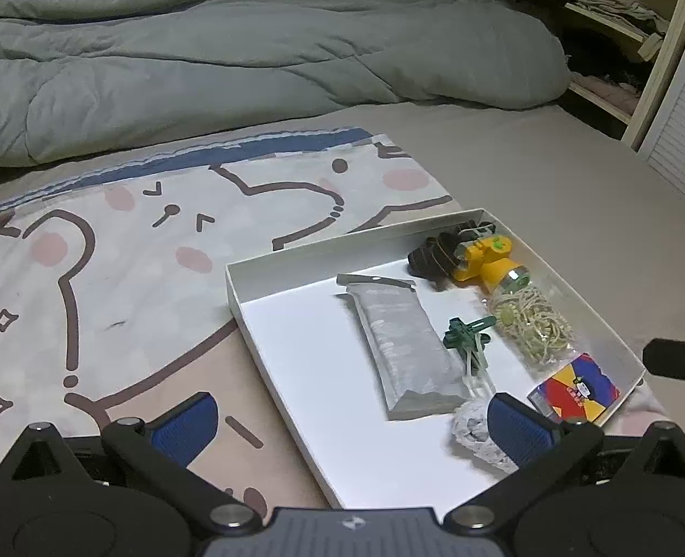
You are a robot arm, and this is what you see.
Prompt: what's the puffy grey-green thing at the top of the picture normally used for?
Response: it's a duvet, used to keep someone warm in bed.

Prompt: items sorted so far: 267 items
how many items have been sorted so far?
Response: 267 items

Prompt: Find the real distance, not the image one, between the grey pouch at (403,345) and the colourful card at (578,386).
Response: 17.5 centimeters.

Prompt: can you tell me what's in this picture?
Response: a robot gripper is over a bed with a cartoon-print cover, where a shallow white box holds a silvery packet, a yellow and black headlamp-like item, a bundle of rubber bands and a few other small things.

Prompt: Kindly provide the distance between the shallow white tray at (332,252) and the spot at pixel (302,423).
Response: 16.5 centimeters.

